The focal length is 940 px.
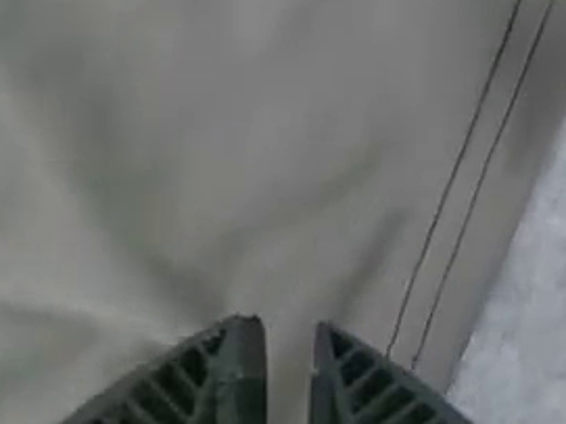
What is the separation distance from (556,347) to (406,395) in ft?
0.443

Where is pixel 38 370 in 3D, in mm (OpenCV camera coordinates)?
(-61, 39, 239)

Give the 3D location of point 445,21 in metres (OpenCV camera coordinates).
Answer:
(0.039, -0.045, 0.221)

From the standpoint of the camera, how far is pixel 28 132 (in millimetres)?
224

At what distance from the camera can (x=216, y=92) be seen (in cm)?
22.3

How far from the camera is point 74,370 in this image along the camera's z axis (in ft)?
0.784

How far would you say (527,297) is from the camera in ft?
0.777

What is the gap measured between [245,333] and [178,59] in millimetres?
105

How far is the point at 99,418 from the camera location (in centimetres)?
10.8

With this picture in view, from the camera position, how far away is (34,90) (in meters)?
0.222

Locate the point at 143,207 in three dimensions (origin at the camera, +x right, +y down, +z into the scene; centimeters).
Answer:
(-3.4, -0.1, 22.8)

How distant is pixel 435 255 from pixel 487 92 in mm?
42

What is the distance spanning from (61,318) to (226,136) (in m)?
0.061

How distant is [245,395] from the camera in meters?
0.124

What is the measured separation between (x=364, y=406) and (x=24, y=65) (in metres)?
0.135

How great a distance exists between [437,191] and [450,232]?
0.011m

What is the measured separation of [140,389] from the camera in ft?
0.383

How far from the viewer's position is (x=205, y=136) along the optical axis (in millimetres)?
225
